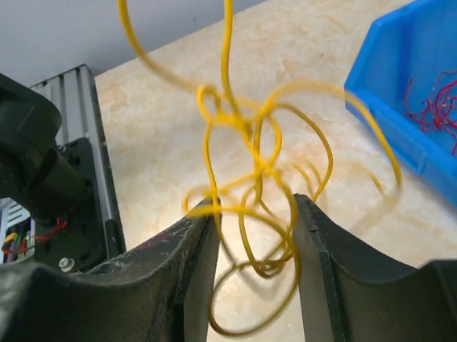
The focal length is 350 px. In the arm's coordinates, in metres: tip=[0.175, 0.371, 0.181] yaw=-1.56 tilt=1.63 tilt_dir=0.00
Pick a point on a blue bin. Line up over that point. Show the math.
Blue bin: at (421, 39)
Spot straight below the gripper: (302, 325)
Offset right in the image ≈ 0.147 m
Offset up in the image ≈ 0.231 m
Image right, in the arm's axes = (cos(yaw), sin(yaw)) = (cos(-1.56), sin(-1.56)) = (0.011, -1.000)
Image up, in the arm's axes = (-sin(yaw), cos(yaw)) = (1.000, 0.011)
Move = offset right × image right + offset up × image up = 0.147 × (0.011, -1.000) + 0.231 × (1.000, 0.011) = (0.233, -0.144) m
New position = tip + move = (0.175, 0.371) + (0.233, -0.144) = (0.408, 0.227) m
Length of the move = √(0.233² + (-0.144)²) = 0.274 m
Lined up before the move (within 0.02 m)? 0.274 ≥ 0.02, so no
